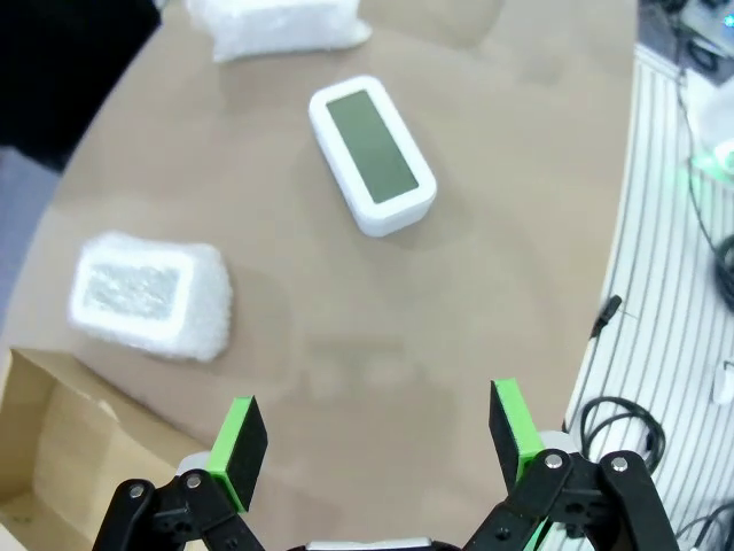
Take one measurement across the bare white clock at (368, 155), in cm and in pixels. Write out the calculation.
True span ≈ 7.4 cm
Opposite edges: (334, 173), (411, 134)
Span in the image = √((411 - 334)² + (173 - 134)²) = 86 px
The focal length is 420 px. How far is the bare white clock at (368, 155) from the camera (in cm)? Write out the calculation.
Distance = focal length × true span / span in the image = 420 × 7.4 / 86 = 36.1 cm
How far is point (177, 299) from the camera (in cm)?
29.0
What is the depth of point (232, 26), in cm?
34.9
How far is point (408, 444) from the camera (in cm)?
33.7
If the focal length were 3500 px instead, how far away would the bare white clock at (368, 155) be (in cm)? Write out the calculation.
Distance = focal length × true span / span in the image = 3500 × 7.4 / 86 = 301.2 cm
